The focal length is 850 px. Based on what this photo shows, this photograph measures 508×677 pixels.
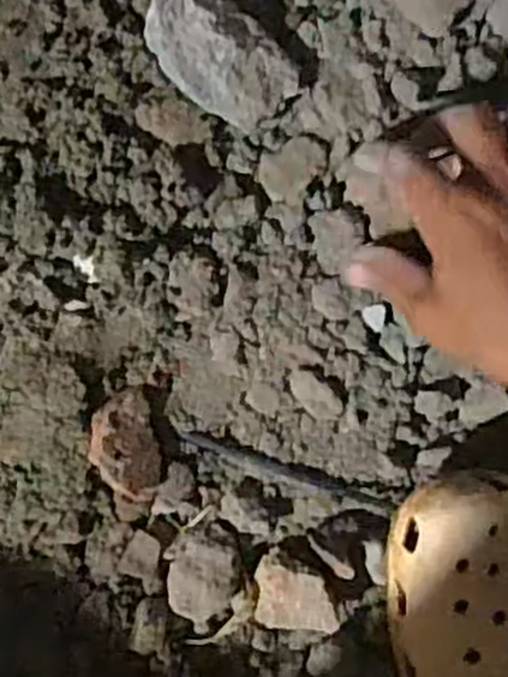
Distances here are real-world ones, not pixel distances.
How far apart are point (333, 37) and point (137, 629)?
331mm

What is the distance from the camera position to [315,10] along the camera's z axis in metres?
0.453

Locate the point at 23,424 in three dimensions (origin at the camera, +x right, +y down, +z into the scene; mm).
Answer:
(-118, 44, 432)

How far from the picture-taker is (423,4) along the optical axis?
455mm

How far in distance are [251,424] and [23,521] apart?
0.131 metres

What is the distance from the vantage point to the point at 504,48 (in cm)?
47.5

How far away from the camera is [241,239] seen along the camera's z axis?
45.3 centimetres

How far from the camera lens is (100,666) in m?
0.441

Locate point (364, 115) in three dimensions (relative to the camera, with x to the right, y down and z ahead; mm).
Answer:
(59, -120, 457)

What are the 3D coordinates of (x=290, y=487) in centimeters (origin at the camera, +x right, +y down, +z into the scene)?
(1.9, 8.1, 46.5)

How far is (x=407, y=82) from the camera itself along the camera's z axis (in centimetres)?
46.1

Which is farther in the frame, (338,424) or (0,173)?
(338,424)

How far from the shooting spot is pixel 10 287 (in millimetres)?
431

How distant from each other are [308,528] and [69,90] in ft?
0.868

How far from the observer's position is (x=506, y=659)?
0.436m

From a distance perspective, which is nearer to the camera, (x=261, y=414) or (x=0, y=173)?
(x=0, y=173)

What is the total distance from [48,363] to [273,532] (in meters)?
0.152

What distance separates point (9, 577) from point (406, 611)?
0.207m

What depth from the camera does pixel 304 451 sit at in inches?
18.34

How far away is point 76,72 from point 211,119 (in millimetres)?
73

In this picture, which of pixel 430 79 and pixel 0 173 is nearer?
pixel 0 173
